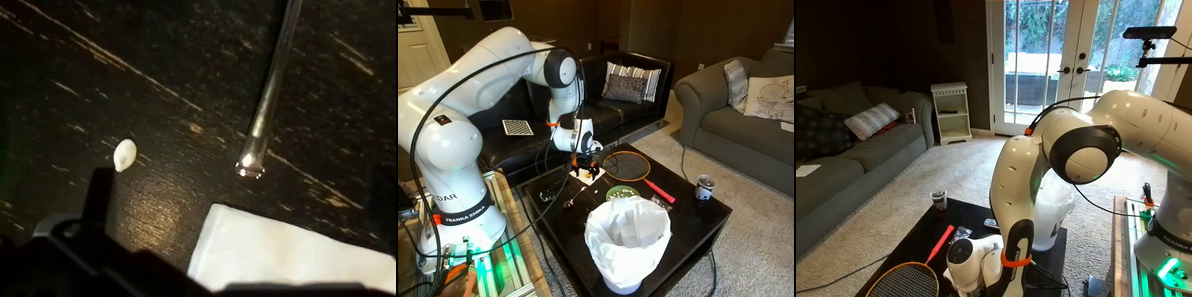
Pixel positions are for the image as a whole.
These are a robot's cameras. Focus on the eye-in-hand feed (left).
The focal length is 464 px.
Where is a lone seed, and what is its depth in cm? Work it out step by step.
Location: (126, 154)
Edges: (125, 139), (125, 170)
Span in pixels = 170 − 139 = 31 px
Real span ≈ 1.8 cm
Depth = focal length × real span ÷ span in pixels = 464 × 1.8 ÷ 31 = 26.9 cm
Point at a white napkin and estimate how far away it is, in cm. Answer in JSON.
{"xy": [292, 257], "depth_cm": 28.4}
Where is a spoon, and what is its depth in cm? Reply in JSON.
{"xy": [284, 39], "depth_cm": 24.8}
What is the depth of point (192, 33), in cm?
25.3
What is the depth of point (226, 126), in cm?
26.7
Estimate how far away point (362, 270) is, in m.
0.284
